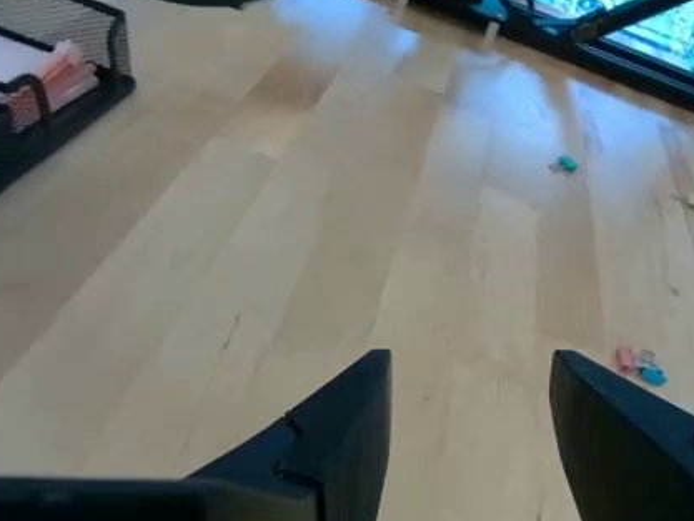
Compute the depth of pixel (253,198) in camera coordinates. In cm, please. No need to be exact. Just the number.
34
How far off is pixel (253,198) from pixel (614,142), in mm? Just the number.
364
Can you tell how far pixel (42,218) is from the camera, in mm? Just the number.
294
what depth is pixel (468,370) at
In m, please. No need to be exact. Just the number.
0.29
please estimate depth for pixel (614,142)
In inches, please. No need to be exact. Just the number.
20
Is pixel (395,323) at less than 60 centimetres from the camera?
yes
